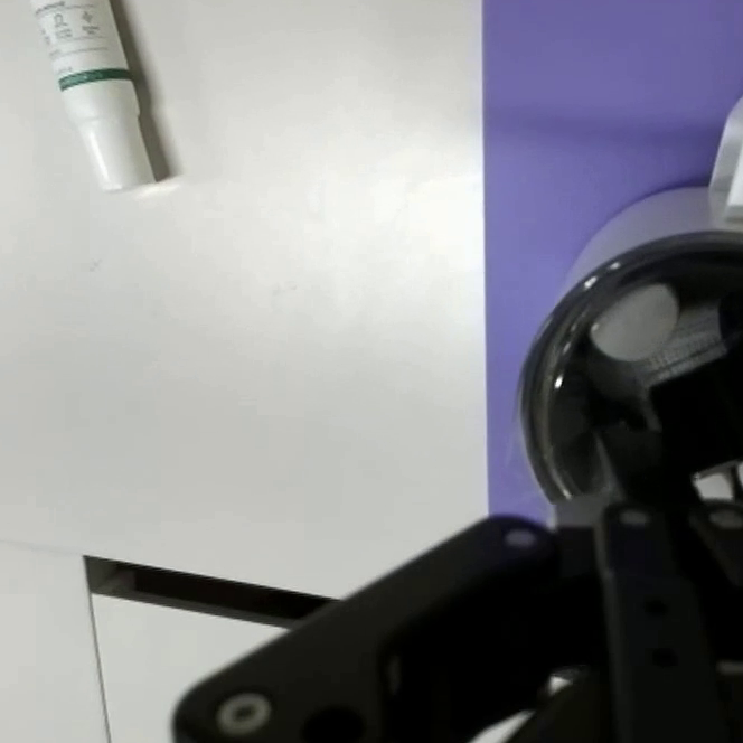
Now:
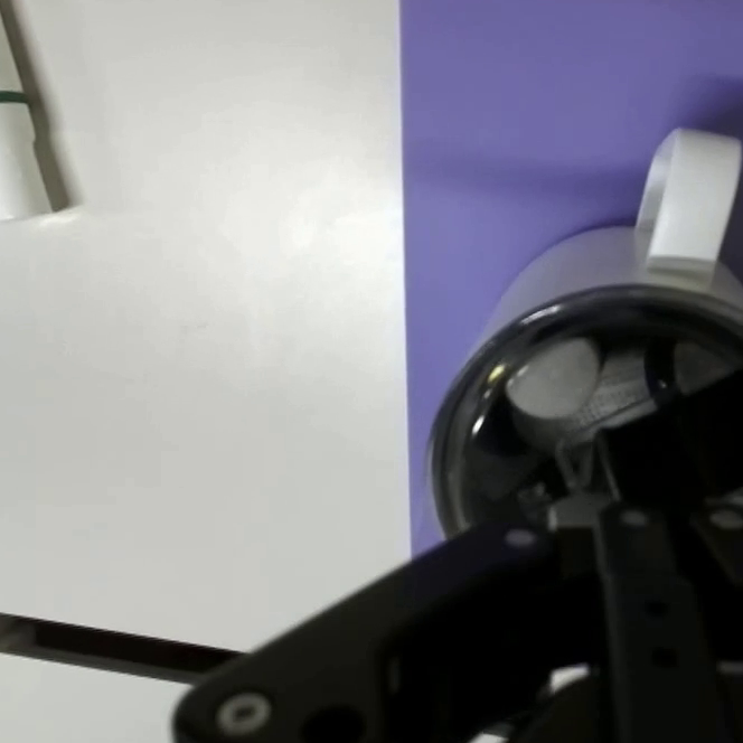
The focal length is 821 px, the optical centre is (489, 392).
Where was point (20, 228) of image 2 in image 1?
[126, 197]
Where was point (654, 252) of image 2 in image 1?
[731, 202]
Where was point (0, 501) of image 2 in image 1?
[105, 455]
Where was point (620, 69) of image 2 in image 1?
[696, 32]
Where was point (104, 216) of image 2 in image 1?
[203, 185]
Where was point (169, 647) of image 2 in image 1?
[264, 593]
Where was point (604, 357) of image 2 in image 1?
[682, 304]
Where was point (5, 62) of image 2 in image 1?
[112, 41]
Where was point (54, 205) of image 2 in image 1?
[156, 175]
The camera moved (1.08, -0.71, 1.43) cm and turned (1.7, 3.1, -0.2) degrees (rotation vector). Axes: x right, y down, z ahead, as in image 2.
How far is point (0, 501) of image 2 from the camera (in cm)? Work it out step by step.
In image 1: (105, 455)
Lens distortion: small
With the camera's turn undone = (105, 455) rotated by (-1.7, -3.1, 0.2) degrees = (48, 480)
Parallax in x = 48 - 0 = 48 px
Pixels from centre = 48 - 489 = -441 px
Depth = (focal length · move right - pixels from centre · move ahead) / parallax = (821 · 1.08 - (-441) · 1.43) / 48 = (886.68 - (-630.63)) / 48 = 1517.31 / 48 = 31.6 cm
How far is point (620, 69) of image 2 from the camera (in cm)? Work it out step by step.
In image 1: (696, 32)
Lens distortion: small
With the camera's turn undone = (696, 32) rotated by (-1.7, -3.1, 0.2) degrees = (648, 65)
Parallax in x = 648 - 620 = 28 px
Pixels from centre = 648 - 489 = 159 px
Depth = (focal length · move right - pixels from centre · move ahead) / parallax = (821 · 1.08 - 159 · 1.43) / 28 = (886.68 - 227.37) / 28 = 659.31 / 28 = 23.5 cm
